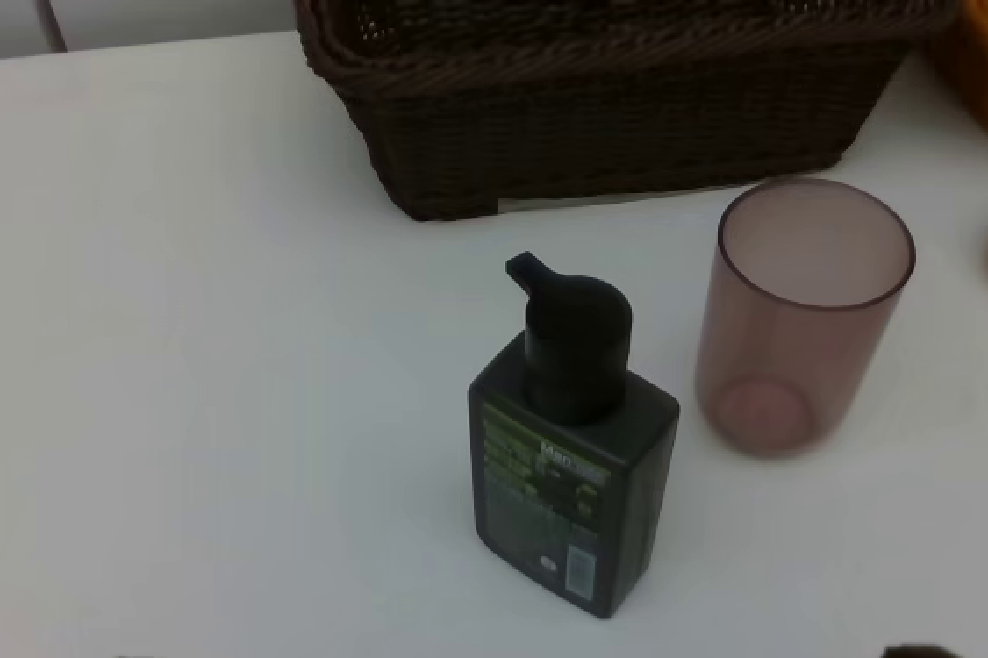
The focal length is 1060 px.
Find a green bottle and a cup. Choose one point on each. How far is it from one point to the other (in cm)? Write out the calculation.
Green bottle: at (569, 465), depth ≈ 33.2 cm
Cup: at (801, 316), depth ≈ 36.2 cm
Gap in the image plane ≈ 9.5 cm
Depth gap = 36.2 − 33.2 = 3.0 cm
Straight-line distance = √(gap in the image plane² + depth gap²) = √(9.5² + 3.0²) = 10.0 cm
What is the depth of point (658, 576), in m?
0.412
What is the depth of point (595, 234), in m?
0.534
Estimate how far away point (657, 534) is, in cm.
42.4
